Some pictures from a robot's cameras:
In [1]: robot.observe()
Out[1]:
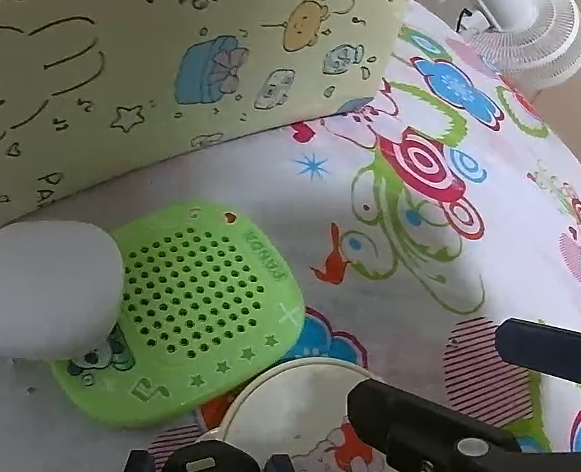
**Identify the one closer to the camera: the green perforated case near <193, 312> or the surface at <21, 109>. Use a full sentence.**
Comparing the green perforated case near <193, 312> and the surface at <21, 109>, the smaller distance from the camera belongs to the surface at <21, 109>.

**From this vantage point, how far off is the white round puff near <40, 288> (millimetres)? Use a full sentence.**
The white round puff near <40, 288> lies at roughly 110 mm from the camera.

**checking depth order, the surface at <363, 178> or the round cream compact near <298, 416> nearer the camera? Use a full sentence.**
In the comparison between the surface at <363, 178> and the round cream compact near <298, 416>, the closer to the camera is the round cream compact near <298, 416>.

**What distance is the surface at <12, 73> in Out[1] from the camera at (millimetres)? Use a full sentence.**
The depth of the surface at <12, 73> in Out[1] is 99 mm.

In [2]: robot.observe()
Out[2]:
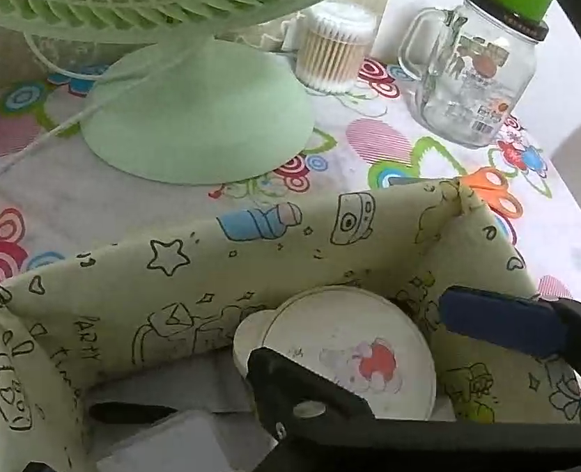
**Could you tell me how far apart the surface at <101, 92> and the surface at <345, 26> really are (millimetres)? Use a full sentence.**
Measured in 3D, the distance from the surface at <101, 92> to the surface at <345, 26> is 194 mm.

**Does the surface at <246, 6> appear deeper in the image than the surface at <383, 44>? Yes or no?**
No

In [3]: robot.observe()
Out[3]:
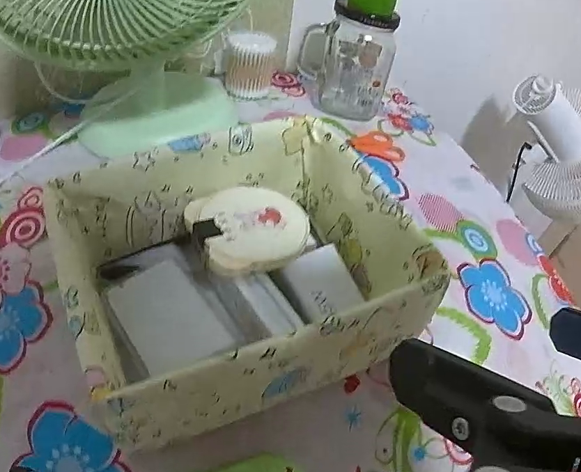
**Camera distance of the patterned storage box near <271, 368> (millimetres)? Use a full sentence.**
The patterned storage box near <271, 368> has a depth from the camera of 188 mm.

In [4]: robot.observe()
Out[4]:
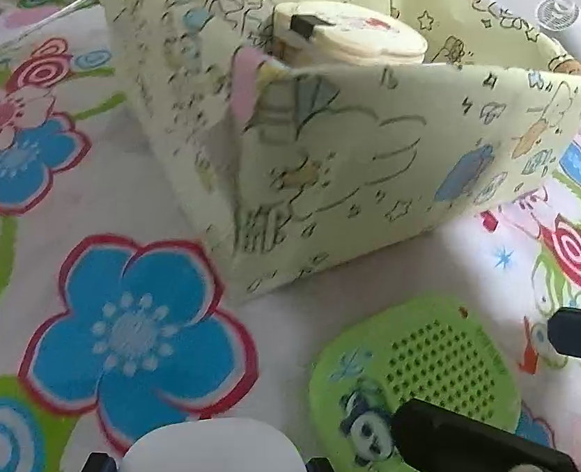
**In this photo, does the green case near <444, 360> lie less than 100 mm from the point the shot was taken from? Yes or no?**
No

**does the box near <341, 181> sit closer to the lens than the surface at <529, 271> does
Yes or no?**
Yes

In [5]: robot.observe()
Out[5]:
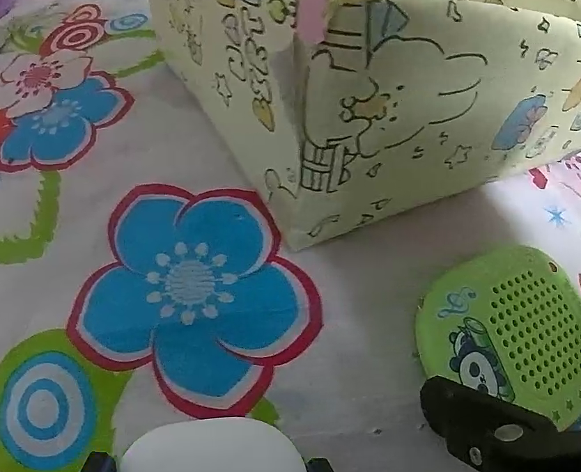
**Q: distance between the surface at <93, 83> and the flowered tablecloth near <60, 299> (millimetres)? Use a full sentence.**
Going straight from the surface at <93, 83> to the flowered tablecloth near <60, 299> covers 138 mm.

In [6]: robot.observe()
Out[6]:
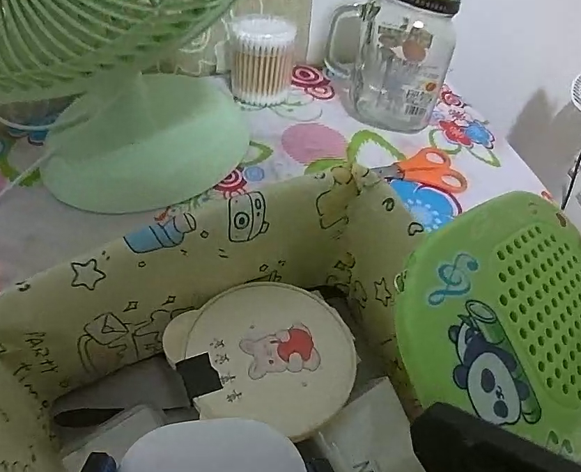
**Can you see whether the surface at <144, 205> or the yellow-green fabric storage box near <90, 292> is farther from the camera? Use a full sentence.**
Depth comparison of the surface at <144, 205> and the yellow-green fabric storage box near <90, 292>: the farther is the surface at <144, 205>.

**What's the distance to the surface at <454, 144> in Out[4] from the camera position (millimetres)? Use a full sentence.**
The distance from the camera to the surface at <454, 144> in Out[4] is 139 mm.

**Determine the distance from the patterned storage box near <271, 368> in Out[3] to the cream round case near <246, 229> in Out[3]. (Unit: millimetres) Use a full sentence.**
Going straight from the patterned storage box near <271, 368> in Out[3] to the cream round case near <246, 229> in Out[3] covers 109 mm.

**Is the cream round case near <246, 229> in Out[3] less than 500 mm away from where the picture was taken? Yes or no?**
Yes

